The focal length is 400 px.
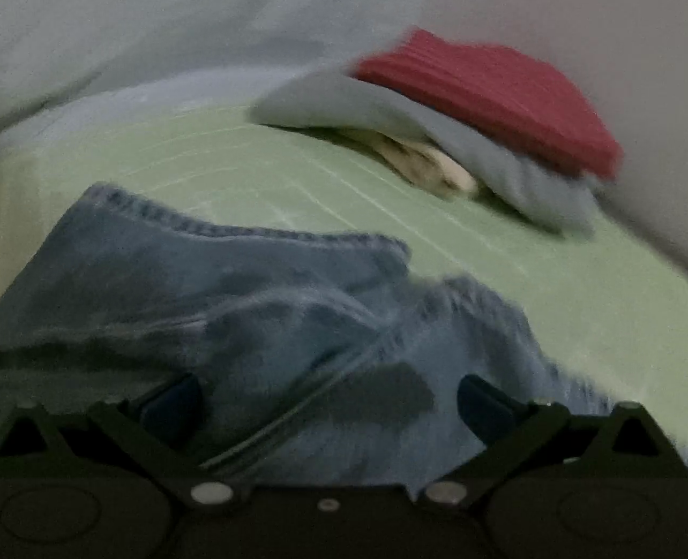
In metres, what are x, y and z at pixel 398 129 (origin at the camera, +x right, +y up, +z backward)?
(0.046, 0.124, -0.315)

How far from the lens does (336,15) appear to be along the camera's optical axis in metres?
0.48

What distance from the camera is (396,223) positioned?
276 millimetres

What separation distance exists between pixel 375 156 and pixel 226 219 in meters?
0.17

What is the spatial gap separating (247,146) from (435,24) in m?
0.38

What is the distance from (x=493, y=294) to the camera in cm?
18.5

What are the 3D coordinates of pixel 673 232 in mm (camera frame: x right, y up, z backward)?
(388, 56, -351)

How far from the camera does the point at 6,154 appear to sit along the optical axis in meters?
0.29

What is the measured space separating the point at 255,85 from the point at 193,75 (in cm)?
8.3

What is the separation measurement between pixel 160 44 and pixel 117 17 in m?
0.07

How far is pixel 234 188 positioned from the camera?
285 millimetres

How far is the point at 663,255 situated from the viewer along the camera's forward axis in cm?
32.7

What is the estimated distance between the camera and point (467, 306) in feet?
0.61

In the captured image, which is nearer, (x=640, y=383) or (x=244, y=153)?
(x=640, y=383)

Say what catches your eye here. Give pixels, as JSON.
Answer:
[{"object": "jeans", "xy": [270, 294]}]

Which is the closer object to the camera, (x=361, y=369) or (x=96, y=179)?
(x=361, y=369)

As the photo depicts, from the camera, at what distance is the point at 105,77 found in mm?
339

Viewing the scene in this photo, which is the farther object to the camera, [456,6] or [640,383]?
[456,6]
